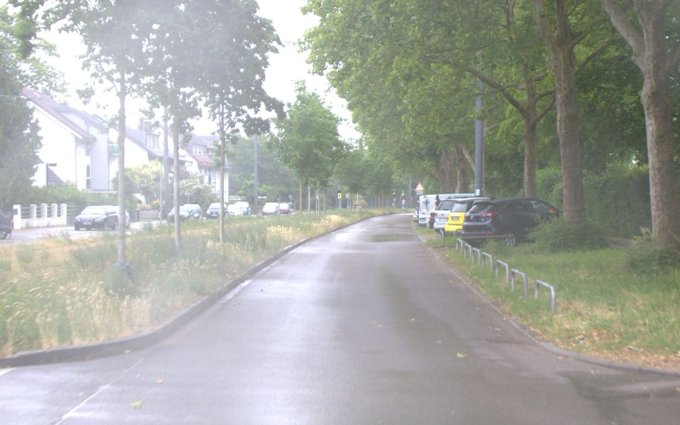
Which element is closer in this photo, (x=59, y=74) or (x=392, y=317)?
(x=59, y=74)

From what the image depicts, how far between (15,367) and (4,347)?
49cm

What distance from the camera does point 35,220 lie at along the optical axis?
14.5 metres

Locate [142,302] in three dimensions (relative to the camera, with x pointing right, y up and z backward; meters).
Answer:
(-2.21, -1.01, -17.01)

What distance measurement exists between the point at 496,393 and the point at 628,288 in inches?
455

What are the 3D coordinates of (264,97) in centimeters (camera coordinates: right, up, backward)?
(-177, 269, -3564)

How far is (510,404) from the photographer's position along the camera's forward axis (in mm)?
12056

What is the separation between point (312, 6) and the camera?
51141 millimetres

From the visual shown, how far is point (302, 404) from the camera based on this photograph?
11.7m

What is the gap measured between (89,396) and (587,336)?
6.26m

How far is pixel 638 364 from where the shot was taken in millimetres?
15417

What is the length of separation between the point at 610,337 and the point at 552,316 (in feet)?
9.04

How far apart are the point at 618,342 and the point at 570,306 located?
12.3 ft

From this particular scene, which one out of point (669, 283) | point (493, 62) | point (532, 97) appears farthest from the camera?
point (532, 97)

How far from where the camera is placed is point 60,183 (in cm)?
1447

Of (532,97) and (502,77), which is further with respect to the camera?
(532,97)

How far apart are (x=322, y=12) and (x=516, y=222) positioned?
38.7ft

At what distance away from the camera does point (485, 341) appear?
17.9 m

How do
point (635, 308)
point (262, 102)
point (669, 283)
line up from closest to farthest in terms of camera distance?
point (635, 308)
point (669, 283)
point (262, 102)

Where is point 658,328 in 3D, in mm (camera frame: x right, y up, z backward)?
(3710, -1339, -17589)

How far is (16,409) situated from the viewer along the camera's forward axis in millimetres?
14299

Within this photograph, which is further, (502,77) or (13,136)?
(502,77)

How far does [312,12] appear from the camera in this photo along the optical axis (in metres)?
51.8
